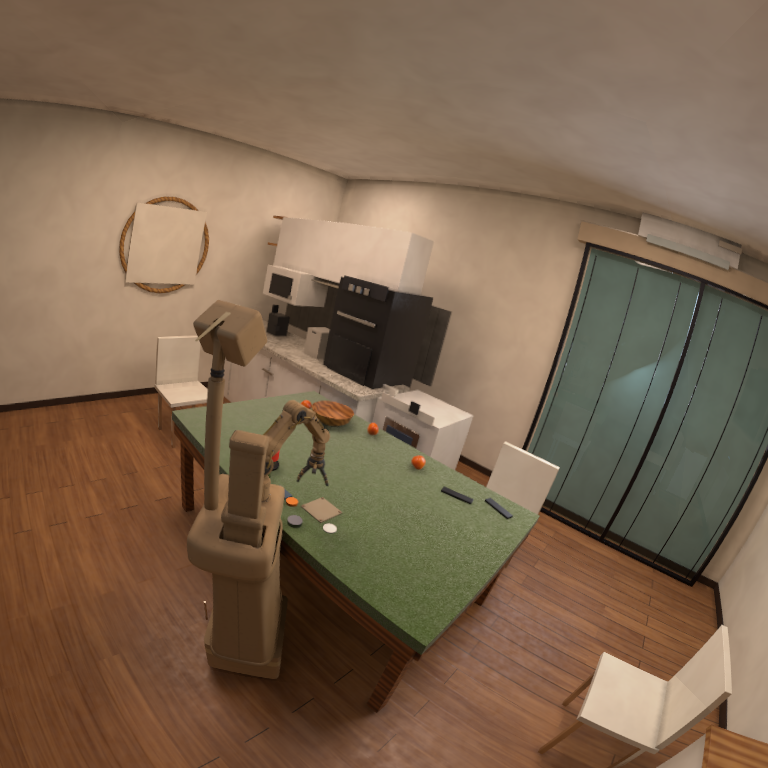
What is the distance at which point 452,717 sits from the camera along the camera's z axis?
140.4 centimetres

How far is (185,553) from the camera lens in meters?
2.056

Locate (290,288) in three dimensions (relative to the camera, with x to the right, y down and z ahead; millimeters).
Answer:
(-947, -968, 3766)

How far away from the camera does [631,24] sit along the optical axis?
2.324 ft

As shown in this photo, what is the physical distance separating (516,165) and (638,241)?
1.251 m

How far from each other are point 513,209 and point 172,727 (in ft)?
15.526

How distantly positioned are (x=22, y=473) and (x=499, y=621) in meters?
3.659

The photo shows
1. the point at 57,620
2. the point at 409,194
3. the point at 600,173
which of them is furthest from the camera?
the point at 409,194

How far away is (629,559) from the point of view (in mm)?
2908

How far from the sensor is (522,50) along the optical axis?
114.7cm

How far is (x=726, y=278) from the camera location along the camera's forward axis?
2.237 metres

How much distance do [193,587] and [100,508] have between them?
97.5cm

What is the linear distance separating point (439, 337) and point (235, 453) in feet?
9.205

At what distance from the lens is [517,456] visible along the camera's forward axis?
2.569 metres

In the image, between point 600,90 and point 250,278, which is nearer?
point 600,90

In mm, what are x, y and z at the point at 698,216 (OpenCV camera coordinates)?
(2402, -1279, 2072)

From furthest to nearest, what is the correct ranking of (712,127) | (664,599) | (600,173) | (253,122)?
(253,122) → (664,599) → (600,173) → (712,127)

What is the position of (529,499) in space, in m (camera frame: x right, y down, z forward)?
(1.030, 0.818, 2.529)

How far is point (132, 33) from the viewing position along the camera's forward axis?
3.787 ft

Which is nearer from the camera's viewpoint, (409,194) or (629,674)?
(629,674)

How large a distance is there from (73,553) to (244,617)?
144.8cm

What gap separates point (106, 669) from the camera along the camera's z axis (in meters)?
1.131

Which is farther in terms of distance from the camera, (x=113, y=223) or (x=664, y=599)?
(x=113, y=223)
